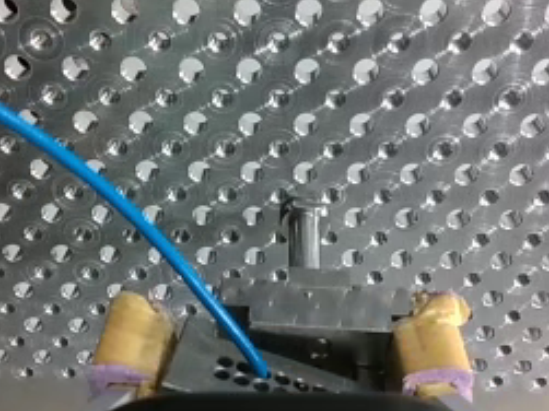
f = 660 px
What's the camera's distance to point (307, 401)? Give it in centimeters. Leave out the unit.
10.6
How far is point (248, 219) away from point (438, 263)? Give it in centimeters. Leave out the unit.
8.1
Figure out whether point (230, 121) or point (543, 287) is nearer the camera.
point (230, 121)
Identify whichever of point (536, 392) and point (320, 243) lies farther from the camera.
point (536, 392)
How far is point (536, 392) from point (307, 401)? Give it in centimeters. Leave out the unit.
24.6
